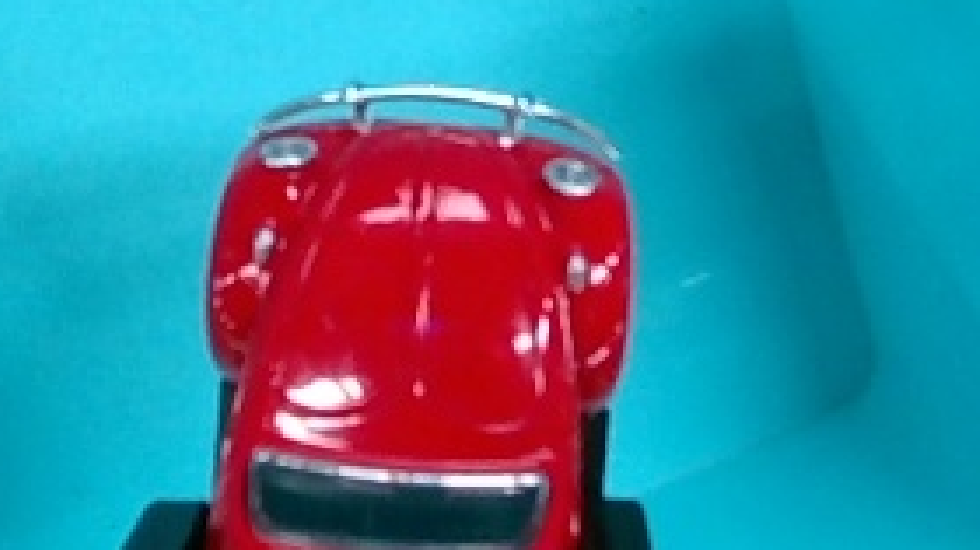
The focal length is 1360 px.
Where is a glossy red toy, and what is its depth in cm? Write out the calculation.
Pixel: (421, 275)
Edges: (213, 497), (580, 519)
Size in the image = √((580 - 213)² + (519 - 497)²) = 368 px
True size ≈ 3.5 cm
Distance = focal length × true size / size in the image = 1360 × 3.5 / 368 = 12.9 cm
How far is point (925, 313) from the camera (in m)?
0.28
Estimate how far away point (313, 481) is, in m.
0.13
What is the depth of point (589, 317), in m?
0.14
